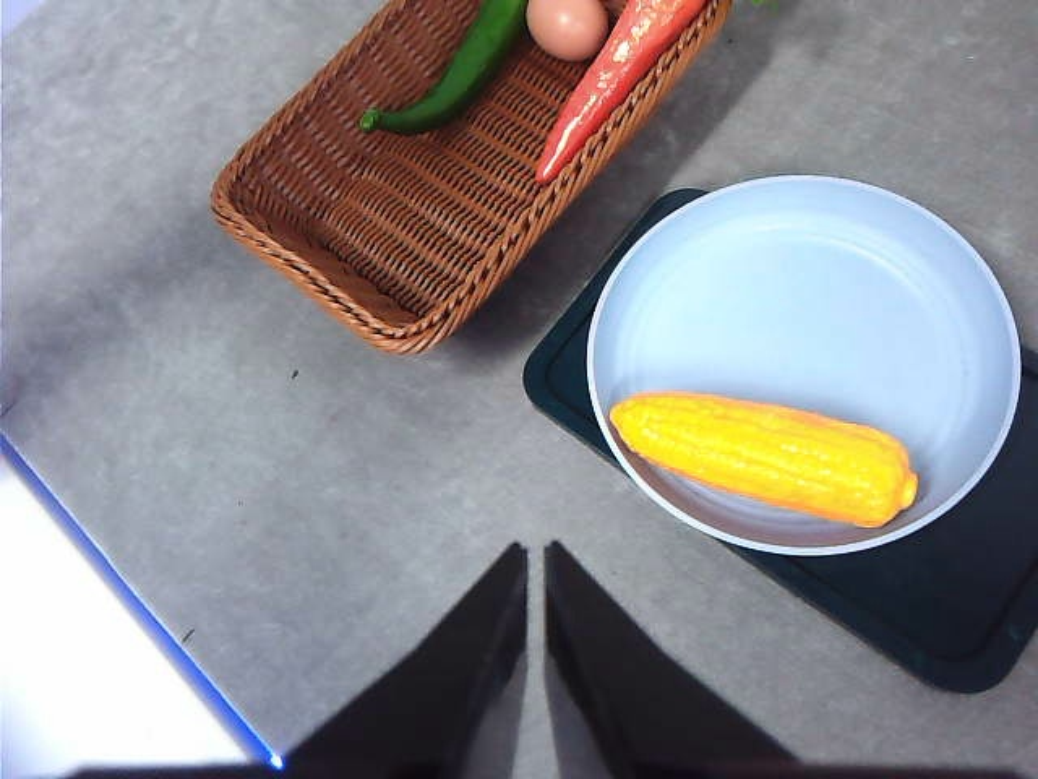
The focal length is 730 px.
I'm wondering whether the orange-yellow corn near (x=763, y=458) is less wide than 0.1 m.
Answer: yes
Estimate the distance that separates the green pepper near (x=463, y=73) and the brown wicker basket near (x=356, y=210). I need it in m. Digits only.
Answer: 0.110
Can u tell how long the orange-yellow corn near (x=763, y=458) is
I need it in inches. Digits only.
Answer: 5.5
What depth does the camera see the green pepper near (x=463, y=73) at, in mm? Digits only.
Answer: 466
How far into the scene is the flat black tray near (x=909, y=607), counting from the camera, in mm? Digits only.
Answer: 326
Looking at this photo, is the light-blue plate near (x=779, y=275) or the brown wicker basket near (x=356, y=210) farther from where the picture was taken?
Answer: brown wicker basket
